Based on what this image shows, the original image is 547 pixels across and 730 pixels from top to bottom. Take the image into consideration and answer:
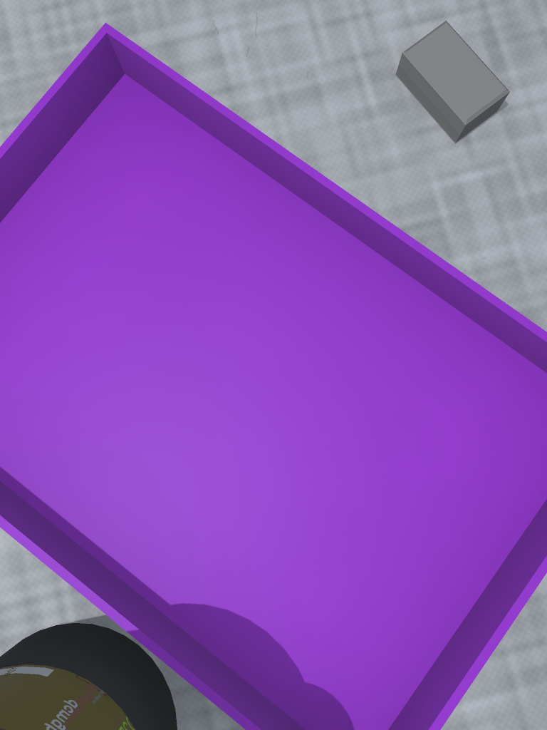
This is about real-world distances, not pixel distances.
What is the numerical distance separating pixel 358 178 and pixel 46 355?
143 mm

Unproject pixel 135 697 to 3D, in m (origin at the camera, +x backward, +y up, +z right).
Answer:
(-0.184, -0.106, -0.044)

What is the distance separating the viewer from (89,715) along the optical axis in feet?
0.52

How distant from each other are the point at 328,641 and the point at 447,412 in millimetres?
95

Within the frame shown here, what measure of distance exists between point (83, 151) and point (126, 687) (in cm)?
19.9

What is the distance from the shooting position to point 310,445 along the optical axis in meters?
0.22

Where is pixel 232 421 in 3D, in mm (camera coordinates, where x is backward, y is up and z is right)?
(-219, -22, -16)

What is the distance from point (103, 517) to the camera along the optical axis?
8.49 inches

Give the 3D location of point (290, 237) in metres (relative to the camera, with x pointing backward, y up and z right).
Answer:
(-0.228, 0.051, 0.007)

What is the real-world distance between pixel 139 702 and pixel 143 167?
195 mm

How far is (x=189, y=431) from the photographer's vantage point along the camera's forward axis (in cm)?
21.9

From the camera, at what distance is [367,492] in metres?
0.21

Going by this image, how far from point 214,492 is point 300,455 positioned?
0.04 metres

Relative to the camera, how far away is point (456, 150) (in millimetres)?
235

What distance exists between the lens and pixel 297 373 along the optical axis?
0.22 meters

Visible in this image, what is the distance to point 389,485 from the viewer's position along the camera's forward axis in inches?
8.47

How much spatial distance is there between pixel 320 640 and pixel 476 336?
0.13m

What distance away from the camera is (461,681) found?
0.18m
